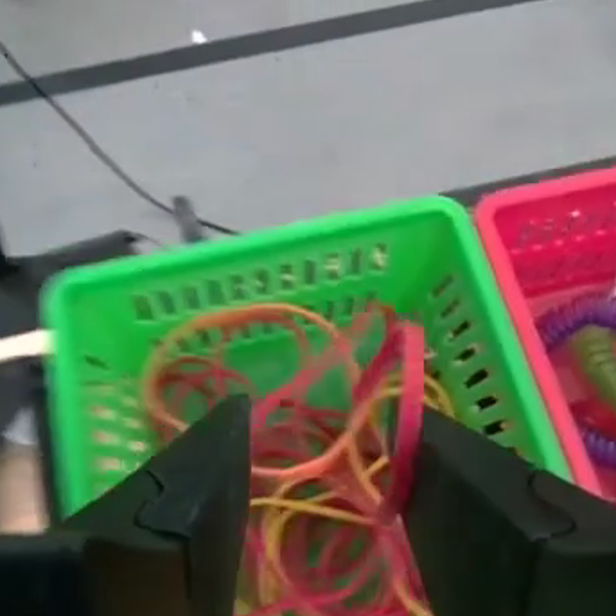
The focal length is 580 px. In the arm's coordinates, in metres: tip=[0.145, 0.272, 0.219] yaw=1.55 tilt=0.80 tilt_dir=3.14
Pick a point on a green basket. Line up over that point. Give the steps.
Green basket: pixel (96, 358)
Going straight down, the gripper lands at: (310, 489)
Error right in the image ~ -0.060 m
Error up in the image ~ 0.032 m
Image right, in the arm's axes = (cos(yaw), sin(yaw)) = (cos(1.55), sin(1.55)) = (0.021, 1.000)
Image up, in the arm's axes = (-sin(yaw), cos(yaw)) = (-1.000, 0.021)
Move = error right * image right + error up * image up = -0.060 * (0.021, 1.000) + 0.032 * (-1.000, 0.021) = (-0.033, -0.059) m
Target = tip + move = (0.145, 0.272) + (-0.033, -0.059) = (0.112, 0.213) m
Length of the move = sqrt((-0.033)**2 + (-0.059)**2) = 0.068 m
Lined up to begin with (within 0.02 m)? 0.068 >= 0.02, so no
